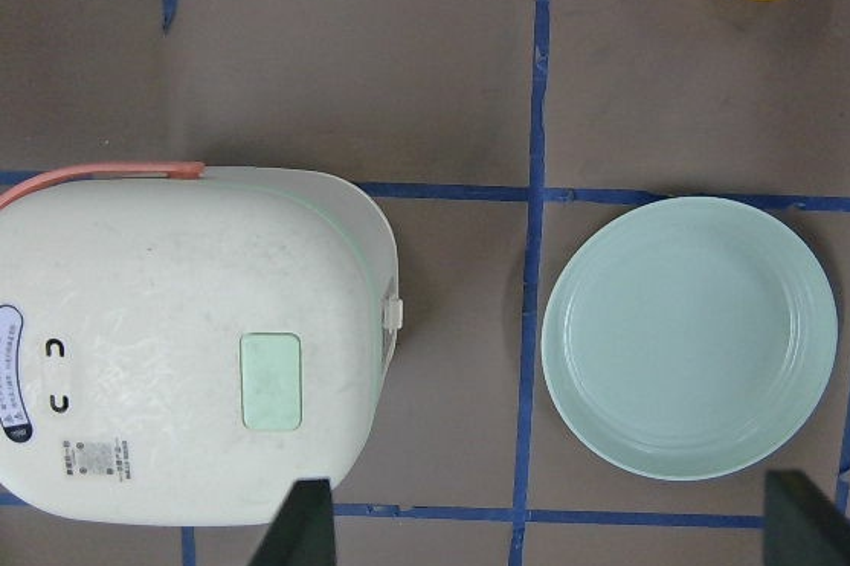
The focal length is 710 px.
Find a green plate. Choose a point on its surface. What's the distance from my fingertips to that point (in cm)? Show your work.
Where the fingertips would meet: at (545, 493), depth ≈ 16.0 cm
Green plate: at (690, 324), depth ≈ 49.5 cm
Ahead = object depth − fingertip depth = 49.5 − 16.0 = 33.5 cm
Right of the fingertips ≈ 12.5 cm
Down from the fingertips ≈ 0.7 cm
Total distance = √(ahead² + right² + down²) = √(33.5² + 12.5² + 0.7²) = 35.8 cm
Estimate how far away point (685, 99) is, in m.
0.474
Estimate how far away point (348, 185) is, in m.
0.445
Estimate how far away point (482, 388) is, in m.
0.509
